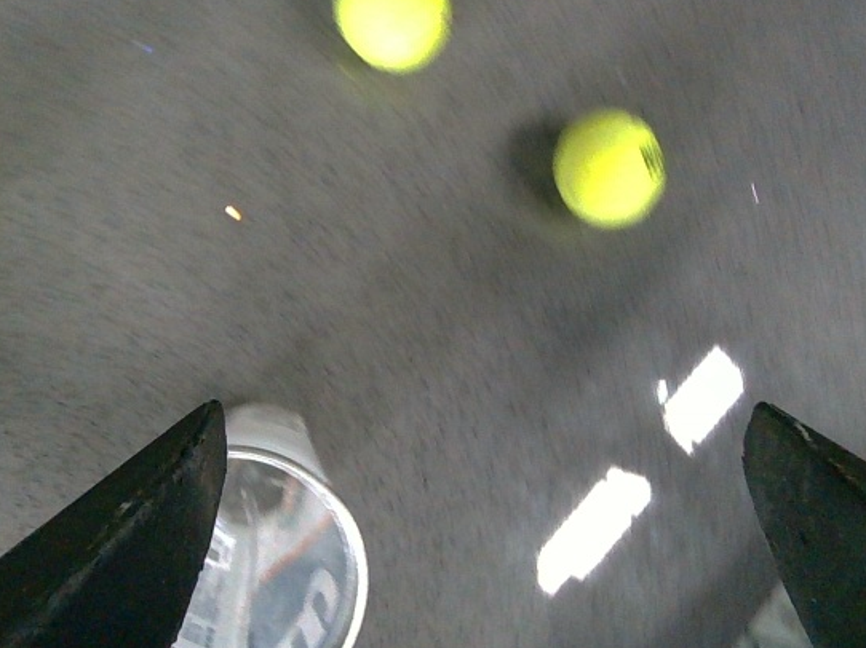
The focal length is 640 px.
Question: From the wrist camera's point of view, how high or low is the ball near (393, 10) relative to the gripper's aim, in cm?
Answer: A correction of 2.6 centimetres up.

Question: how far ahead of the gripper tips is the ball near (393, 10) along its axis
Give it in cm.
Answer: Estimated 35.0 centimetres.

Question: Side offset from my fingertips to the ball near (393, 10), in cm?
Answer: 2.4 centimetres left or so.

